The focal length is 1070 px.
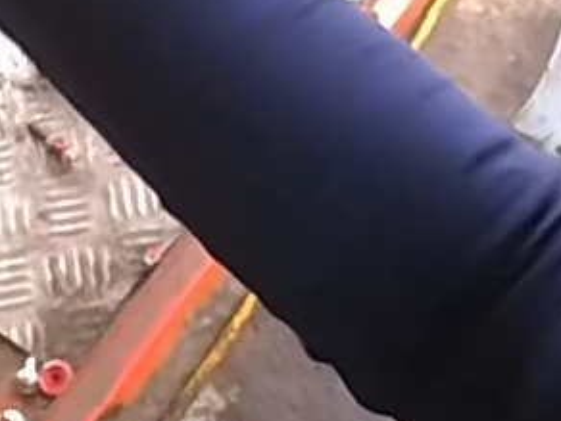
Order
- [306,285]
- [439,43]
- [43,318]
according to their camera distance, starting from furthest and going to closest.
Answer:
1. [439,43]
2. [43,318]
3. [306,285]

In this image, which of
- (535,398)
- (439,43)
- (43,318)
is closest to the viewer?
(535,398)

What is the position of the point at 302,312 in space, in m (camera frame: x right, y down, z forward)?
(0.007, 0.032, 0.337)

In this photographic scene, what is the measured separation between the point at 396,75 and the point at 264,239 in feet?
0.21

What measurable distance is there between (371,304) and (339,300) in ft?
0.04

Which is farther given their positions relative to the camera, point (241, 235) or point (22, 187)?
point (22, 187)

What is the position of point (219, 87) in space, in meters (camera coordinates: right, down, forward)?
(-0.018, -0.036, 0.314)

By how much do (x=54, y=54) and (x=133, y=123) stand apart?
0.03m

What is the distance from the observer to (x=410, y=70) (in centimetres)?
31.8

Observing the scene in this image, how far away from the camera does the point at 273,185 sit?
0.32 metres

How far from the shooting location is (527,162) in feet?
1.03

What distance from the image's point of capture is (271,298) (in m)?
0.34

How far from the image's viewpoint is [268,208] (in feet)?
1.07

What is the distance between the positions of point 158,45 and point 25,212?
0.35 m

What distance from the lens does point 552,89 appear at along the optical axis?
3.350ft

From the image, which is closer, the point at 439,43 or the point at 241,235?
the point at 241,235

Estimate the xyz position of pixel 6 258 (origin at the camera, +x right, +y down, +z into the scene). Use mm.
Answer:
(-161, 29, 623)

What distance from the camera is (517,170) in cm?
31.0

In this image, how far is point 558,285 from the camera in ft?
0.96

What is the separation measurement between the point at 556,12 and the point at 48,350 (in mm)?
867

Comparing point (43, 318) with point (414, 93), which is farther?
point (43, 318)

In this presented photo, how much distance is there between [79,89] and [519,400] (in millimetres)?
163

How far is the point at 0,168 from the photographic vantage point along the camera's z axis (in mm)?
653
